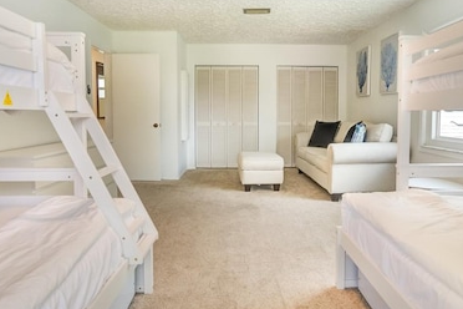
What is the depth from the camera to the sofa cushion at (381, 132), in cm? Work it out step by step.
Opposite edges: (366, 132), (393, 132)
Actual size parallel to the image plane ≈ 34.3 cm
Size in the image = 393 − 366 = 27 px
Focal length ≈ 300 px
Distance from the camera = focal length × actual size ÷ size in the image = 300 × 34.3 ÷ 27 = 381.1 cm
